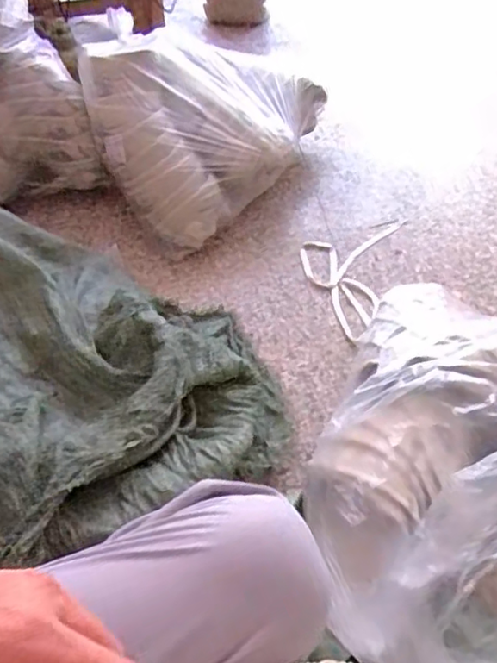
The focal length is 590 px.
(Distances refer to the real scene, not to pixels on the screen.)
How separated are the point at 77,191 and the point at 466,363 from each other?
79.1 cm

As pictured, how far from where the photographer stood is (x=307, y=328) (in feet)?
3.333

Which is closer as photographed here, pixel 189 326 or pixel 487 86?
pixel 189 326

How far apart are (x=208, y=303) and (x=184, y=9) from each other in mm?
1084

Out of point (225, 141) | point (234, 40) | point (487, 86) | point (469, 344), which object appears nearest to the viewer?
point (469, 344)

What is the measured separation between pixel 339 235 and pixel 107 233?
468 millimetres

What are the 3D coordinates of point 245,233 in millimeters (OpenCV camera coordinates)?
(-5, -194, 1157)

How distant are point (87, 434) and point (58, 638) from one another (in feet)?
1.825

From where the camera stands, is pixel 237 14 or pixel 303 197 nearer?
pixel 303 197

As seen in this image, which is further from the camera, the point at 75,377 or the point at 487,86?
the point at 487,86

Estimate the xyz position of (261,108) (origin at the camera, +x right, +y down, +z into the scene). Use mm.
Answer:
(25, -436, 1130)

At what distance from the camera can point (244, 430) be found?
820 mm

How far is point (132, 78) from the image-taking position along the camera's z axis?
3.313 ft

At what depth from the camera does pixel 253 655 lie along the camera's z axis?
34.4 cm

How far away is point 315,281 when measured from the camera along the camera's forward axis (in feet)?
3.541

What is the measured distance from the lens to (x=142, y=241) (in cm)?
114.1

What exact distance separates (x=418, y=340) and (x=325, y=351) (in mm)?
203

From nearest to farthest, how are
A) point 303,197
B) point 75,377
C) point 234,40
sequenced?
point 75,377, point 303,197, point 234,40

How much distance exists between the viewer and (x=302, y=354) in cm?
98.4

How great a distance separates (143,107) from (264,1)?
0.852 metres

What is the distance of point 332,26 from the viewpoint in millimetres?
1666

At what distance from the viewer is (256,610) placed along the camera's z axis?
0.340 metres

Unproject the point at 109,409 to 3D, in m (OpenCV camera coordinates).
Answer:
(-0.193, 0.108, 0.833)
